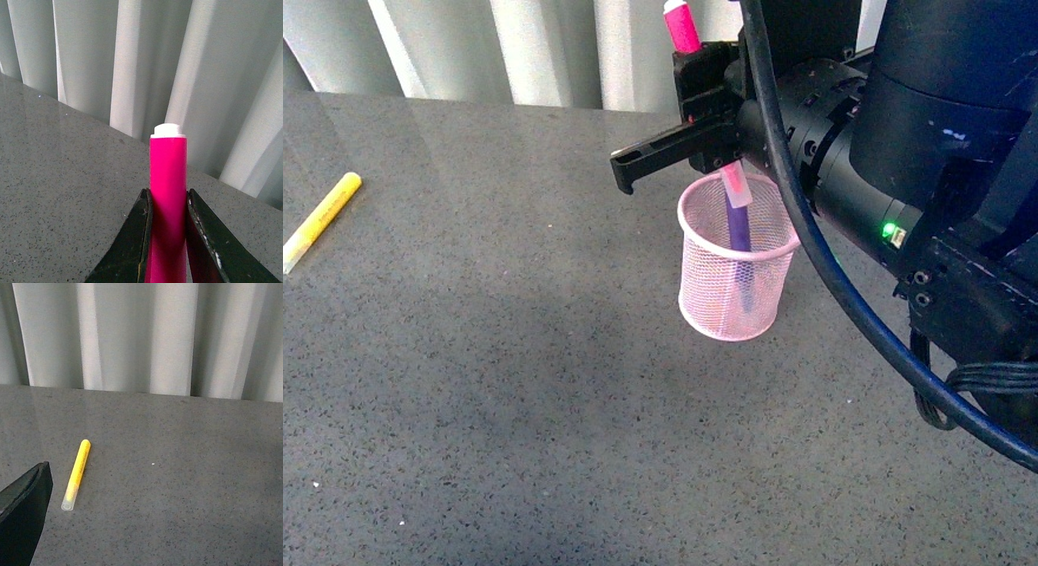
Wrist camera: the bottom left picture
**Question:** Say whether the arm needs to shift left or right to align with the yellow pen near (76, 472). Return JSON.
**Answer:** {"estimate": "left"}

